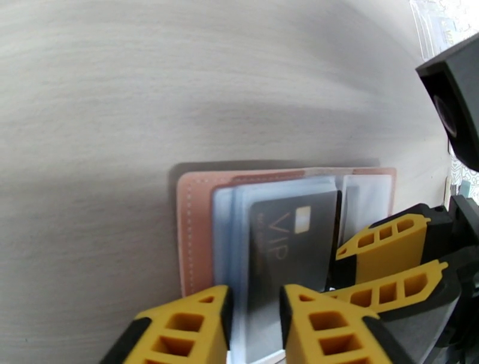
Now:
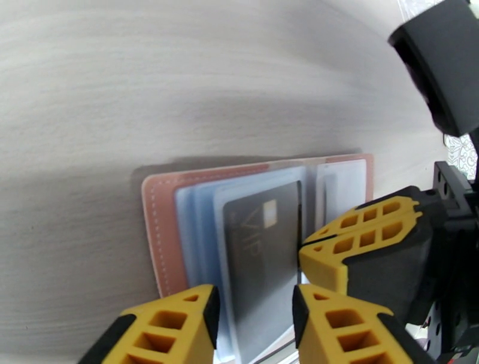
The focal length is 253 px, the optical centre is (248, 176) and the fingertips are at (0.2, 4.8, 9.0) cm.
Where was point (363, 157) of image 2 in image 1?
[389, 171]
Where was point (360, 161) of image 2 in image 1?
[386, 176]
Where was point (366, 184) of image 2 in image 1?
[389, 199]
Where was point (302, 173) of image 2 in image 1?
[334, 182]
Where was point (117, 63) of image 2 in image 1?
[132, 54]
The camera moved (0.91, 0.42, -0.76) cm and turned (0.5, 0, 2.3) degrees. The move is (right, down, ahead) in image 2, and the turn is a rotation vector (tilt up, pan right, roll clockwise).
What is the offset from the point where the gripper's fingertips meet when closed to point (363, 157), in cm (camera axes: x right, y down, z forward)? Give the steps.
In image 1: (389, 171)
Lens distortion: too large to triangulate
Depth by eye ≈ 16.6 cm
Right of the camera ≈ 8.3 cm
Down from the camera ≈ -1.4 cm
From the fingertips = (right, down, depth) - fingertips = (8.3, -1.4, 16.6) - (0.2, 4.8, 9.0) = (8.1, -6.2, 7.6) cm
Would closing now pinch that exact spot? no
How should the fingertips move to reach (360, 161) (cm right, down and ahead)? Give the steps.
In image 1: (386, 176)
Lens distortion: too large to triangulate
Depth by eye ≈ 16.2 cm
Right of the camera ≈ 7.8 cm
Down from the camera ≈ -1.1 cm
From the fingertips = (right, down, depth) - fingertips = (7.8, -1.1, 16.2) - (0.2, 4.8, 9.0) = (7.6, -5.9, 7.2) cm
Would closing now pinch that exact spot? no
